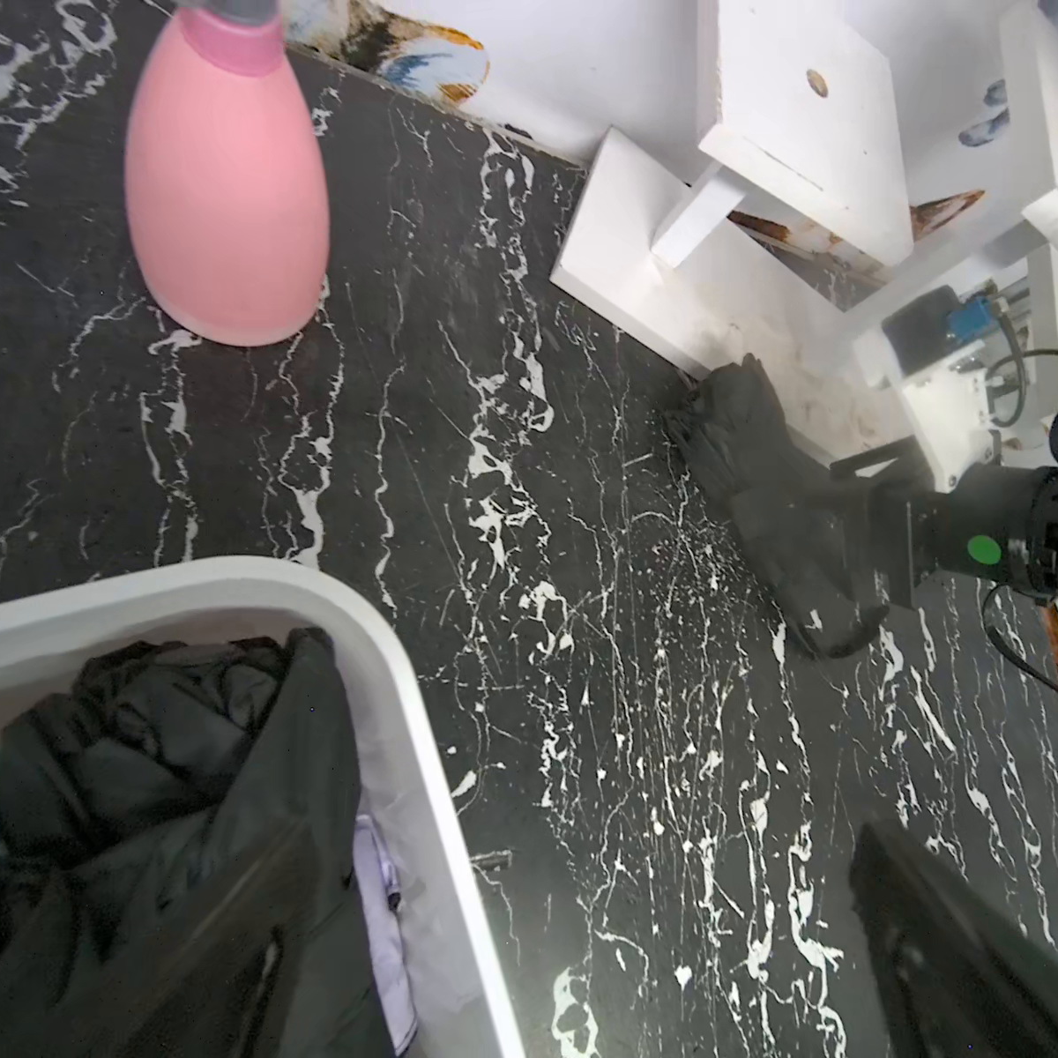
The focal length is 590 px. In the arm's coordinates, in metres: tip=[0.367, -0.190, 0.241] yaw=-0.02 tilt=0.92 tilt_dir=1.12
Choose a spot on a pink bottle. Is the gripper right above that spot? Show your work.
Pink bottle: at (227, 201)
Going straight down, the gripper lands at: (438, 802)
Error right in the picture: about -0.087 m
Error up in the picture: about 0.200 m
Picture right, in the arm's axes = (cos(yaw), sin(yaw)) = (cos(-0.02), sin(-0.02)) = (1.000, -0.020)
Picture up, in the arm's axes = (-sin(yaw), cos(yaw)) = (0.020, 1.000)
Move = error right * picture right + error up * picture up = -0.087 * (1.000, -0.020) + 0.200 * (0.020, 1.000) = (-0.083, 0.202) m
Goal = tip + move = (0.367, -0.190) + (-0.083, 0.202) = (0.284, 0.012) m
Distance to move = sqrt((-0.083)^2 + 0.202^2) = 0.218 m
Lined up (within 0.02 m)? 0.218 >= 0.02, so no
